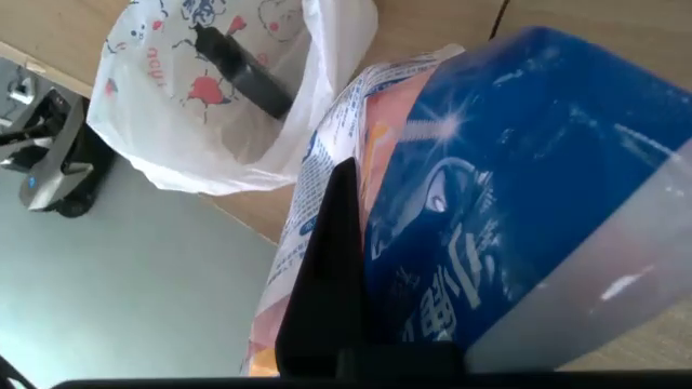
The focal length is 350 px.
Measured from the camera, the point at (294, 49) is 498 mm away.
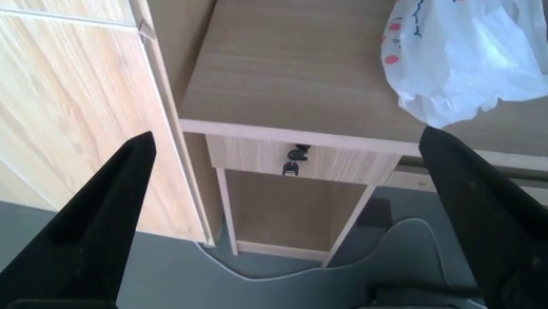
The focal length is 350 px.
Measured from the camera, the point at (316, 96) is 509 mm away.
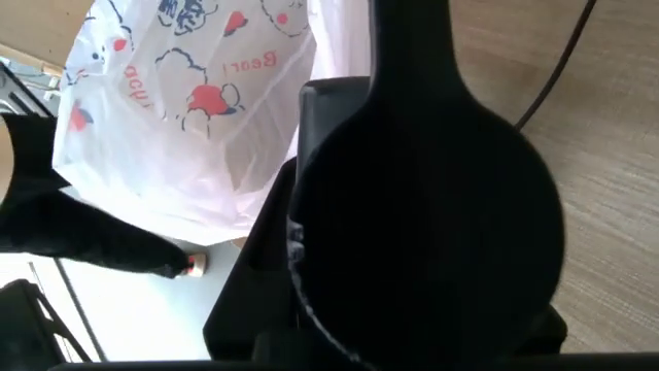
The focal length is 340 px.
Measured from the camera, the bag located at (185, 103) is 383 mm away.
